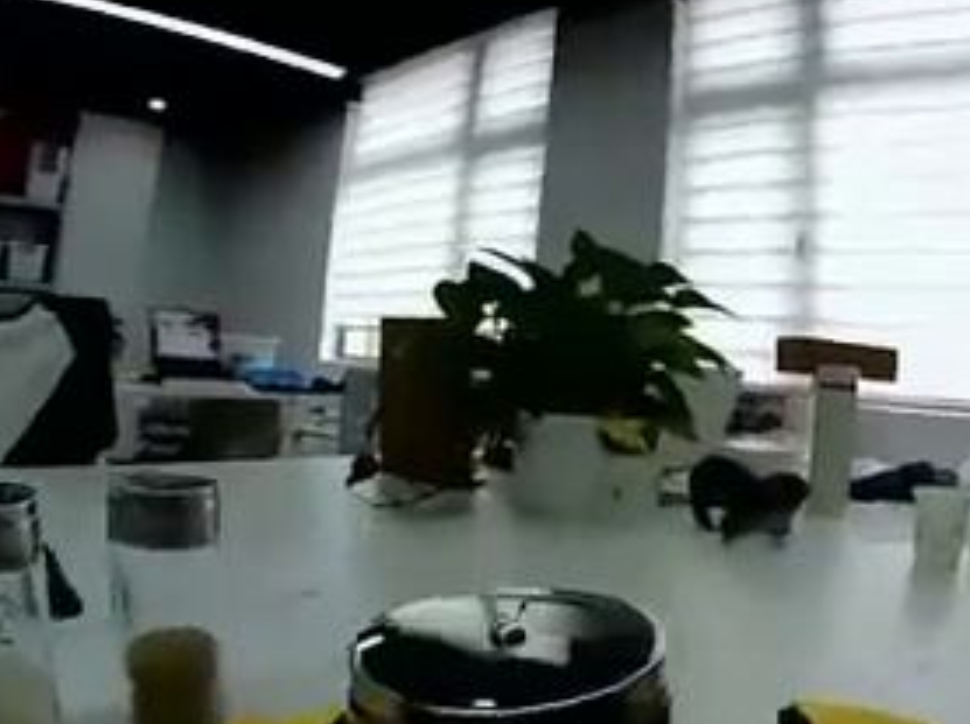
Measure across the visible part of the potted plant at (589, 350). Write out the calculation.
Physical size: about 33.0 cm
Edge pixels: (565, 262), (632, 505)
Apparent size = sqrt((632 - 565)^2 + (505 - 262)^2) = 252 px
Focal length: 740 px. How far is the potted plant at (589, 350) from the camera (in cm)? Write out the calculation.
Depth = focal length * physical size / apparent size = 740 * 33.0 / 252 = 96.9 cm
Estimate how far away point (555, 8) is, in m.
3.14
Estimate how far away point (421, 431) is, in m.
1.07
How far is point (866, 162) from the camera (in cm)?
229.9
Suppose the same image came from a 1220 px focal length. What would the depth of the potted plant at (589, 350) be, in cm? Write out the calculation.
Depth = focal length * physical size / apparent size = 1220 * 33.0 / 252 = 159.8 cm
